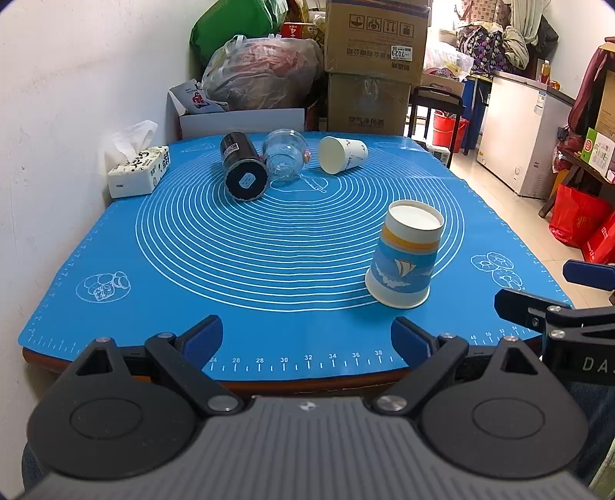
pixel 275,274 distance to camera = 30.0 cm
depth reading for pixel 234,372 = 20.7 cm
pixel 134,187 depth estimate = 43.3 cm
pixel 214,247 depth value = 33.3 cm
distance camera to pixel 196,305 = 26.0 cm
pixel 355,327 distance from viewpoint = 24.6 cm
